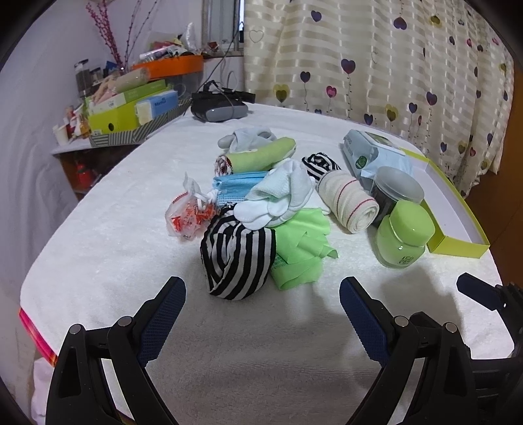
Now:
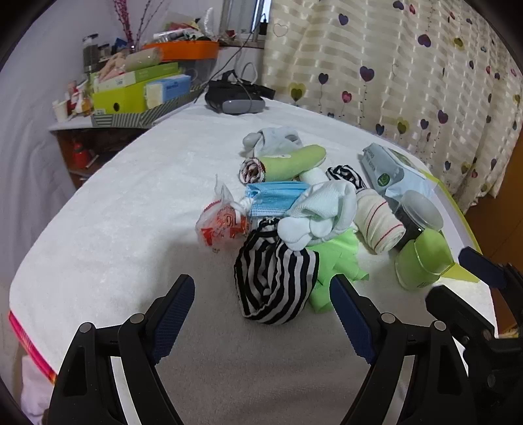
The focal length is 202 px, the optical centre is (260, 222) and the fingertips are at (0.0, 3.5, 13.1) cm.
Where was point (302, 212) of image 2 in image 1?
[258, 195]
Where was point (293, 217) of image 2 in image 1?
[250, 200]
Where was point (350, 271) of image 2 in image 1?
[315, 248]
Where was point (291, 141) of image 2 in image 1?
[265, 137]
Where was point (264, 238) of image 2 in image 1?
[228, 223]
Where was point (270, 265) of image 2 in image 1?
[229, 243]
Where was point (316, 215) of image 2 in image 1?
[271, 196]
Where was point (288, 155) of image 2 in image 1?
[255, 149]
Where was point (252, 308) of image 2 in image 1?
[215, 285]
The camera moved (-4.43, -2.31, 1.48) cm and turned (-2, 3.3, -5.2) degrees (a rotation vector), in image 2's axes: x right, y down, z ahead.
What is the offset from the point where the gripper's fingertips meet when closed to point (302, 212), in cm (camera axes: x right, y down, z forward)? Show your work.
Match in image 1: (258, 195)
Lens distortion: small
With the camera's turn undone = (258, 195) rotated by (2, -3.3, 5.2) degrees = (249, 187)
Parallax in x = 249 - 302 = -53 px
Pixels from centre = 249 - 260 = -11 px
Depth = (focal length * move right - pixels from centre * move ahead) / parallax = (202 * (-4.43) - (-11) * 1.48) / (-53) = (-894.86 - (-16.28)) / (-53) = -878.58 / (-53) = 16.6 cm
Right of the camera = (x - centre x) * depth / focal length = (302 - 260) * 16.6 / 202 = 3.5 cm
Down from the camera = (y - centre y) * depth / focal length = (212 - 222) * 16.6 / 202 = -0.8 cm
Offset = (right, down, depth) - fingertips = (3.5, -0.8, 16.6) - (0.0, 3.5, 13.1) = (3.5, -4.3, 3.5) cm
Would closing now pinch that exact spot? no
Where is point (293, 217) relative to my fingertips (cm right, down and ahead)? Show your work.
Match in image 1: (250, 200)
Lens distortion: small
With the camera's turn undone = (250, 200) rotated by (2, -3.3, 5.2) degrees = (241, 191)
Parallax in x = 241 - 293 = -52 px
Pixels from centre = 241 - 260 = -19 px
Depth = (focal length * move right - pixels from centre * move ahead) / parallax = (202 * (-4.43) - (-19) * 1.48) / (-52) = (-894.86 - (-28.12)) / (-52) = -866.74 / (-52) = 16.7 cm
Right of the camera = (x - centre x) * depth / focal length = (293 - 260) * 16.7 / 202 = 2.7 cm
Down from the camera = (y - centre y) * depth / focal length = (217 - 222) * 16.7 / 202 = -0.4 cm
Offset = (right, down, depth) - fingertips = (2.7, -0.4, 16.7) - (0.0, 3.5, 13.1) = (2.7, -3.9, 3.6) cm
Would closing now pinch that exact spot? no
